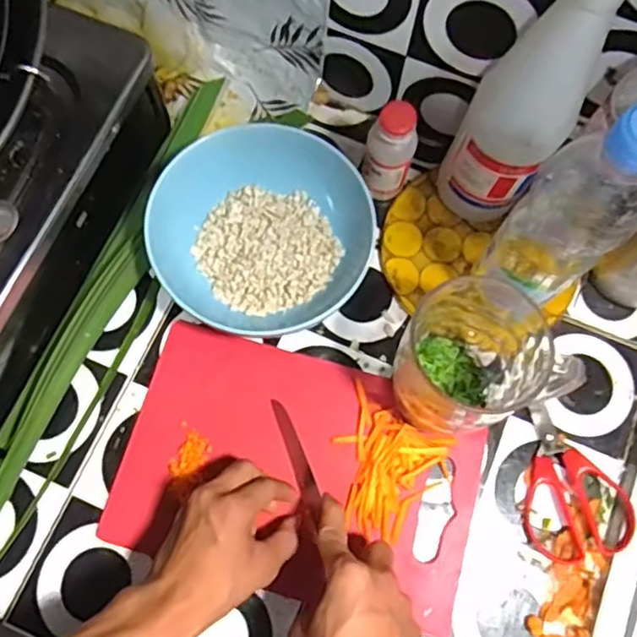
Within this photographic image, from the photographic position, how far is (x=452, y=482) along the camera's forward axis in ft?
1.604

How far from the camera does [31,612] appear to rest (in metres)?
0.458

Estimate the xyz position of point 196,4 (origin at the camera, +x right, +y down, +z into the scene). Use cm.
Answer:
(-10.6, -27.2, 53.2)

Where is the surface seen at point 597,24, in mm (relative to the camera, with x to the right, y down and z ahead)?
(155, -163, 342)

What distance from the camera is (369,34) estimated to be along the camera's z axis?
0.488 meters

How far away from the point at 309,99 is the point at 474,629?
464mm

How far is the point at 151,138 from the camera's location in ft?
1.711

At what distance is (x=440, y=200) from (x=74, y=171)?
0.993ft

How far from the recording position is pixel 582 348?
1.703 feet

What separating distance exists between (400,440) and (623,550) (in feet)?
0.603

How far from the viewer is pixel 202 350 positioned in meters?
0.513

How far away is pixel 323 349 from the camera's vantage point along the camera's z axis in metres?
0.521

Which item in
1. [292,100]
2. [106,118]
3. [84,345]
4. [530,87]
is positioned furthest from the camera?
[292,100]

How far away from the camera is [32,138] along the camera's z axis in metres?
0.427

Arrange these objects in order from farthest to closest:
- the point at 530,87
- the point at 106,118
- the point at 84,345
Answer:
the point at 84,345
the point at 106,118
the point at 530,87

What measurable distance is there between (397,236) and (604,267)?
0.574 ft

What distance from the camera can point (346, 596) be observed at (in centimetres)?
36.9

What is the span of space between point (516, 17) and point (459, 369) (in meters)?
0.256

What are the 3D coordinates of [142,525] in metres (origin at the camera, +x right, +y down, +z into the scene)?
(-0.135, 0.159, 0.471)

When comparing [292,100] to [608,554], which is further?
[292,100]

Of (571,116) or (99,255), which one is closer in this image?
(571,116)

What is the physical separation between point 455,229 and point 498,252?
0.093 metres

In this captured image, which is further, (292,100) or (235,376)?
(292,100)
